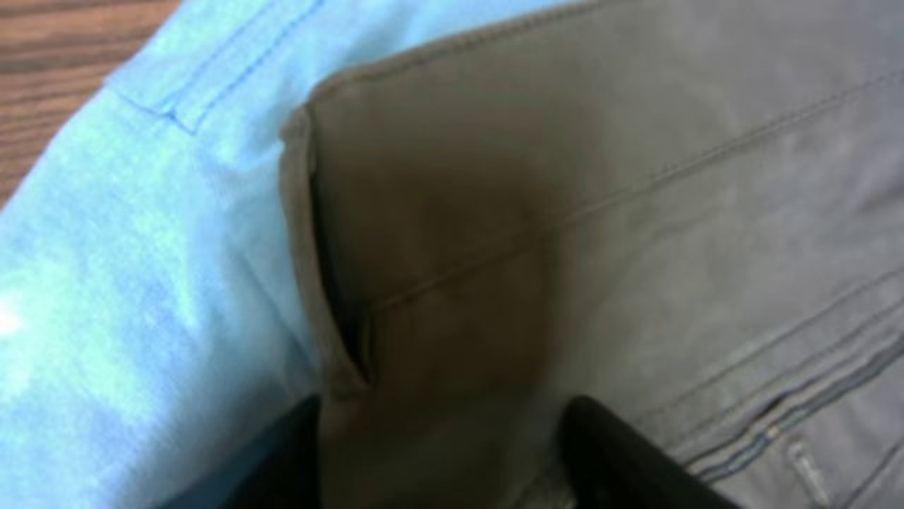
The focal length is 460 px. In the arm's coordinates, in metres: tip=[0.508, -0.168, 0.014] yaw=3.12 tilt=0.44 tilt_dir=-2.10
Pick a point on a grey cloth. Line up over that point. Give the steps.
Grey cloth: at (595, 184)
Spot straight below the gripper: (446, 421)
Offset right in the picture ≈ 0.035 m
Offset up in the picture ≈ 0.050 m
Picture right, in the arm's axes = (cos(yaw), sin(yaw)) = (cos(3.12), sin(3.12)) = (-1.000, 0.022)
Picture up, in the arm's axes = (-sin(yaw), cos(yaw)) = (-0.022, -1.000)
Move = offset right × picture right + offset up × picture up = 0.035 × (-1.000, 0.022) + 0.050 × (-0.022, -1.000) = (-0.036, -0.049) m
New position = tip + move = (0.508, -0.168) + (-0.036, -0.049) = (0.472, -0.217) m
Length of the move = √((-0.036)² + (-0.049)²) = 0.061 m
Already lined up (within 0.02 m)? 0.061 ≥ 0.02, so no
